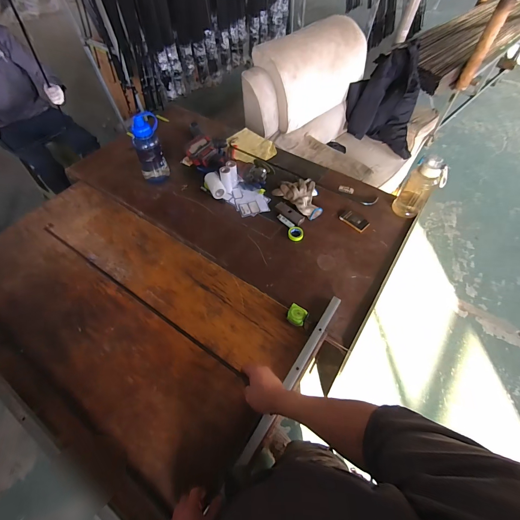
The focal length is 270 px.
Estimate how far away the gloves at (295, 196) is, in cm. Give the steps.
Edges: (280, 184), (322, 212)
Real span: about 20.1 cm
Span in pixels = sqrt((322 - 280)^2 + (212 - 184)^2) = 50 px
Depth = focal length * real span / span in pixels = 270 * 20.1 / 50 = 108.5 cm
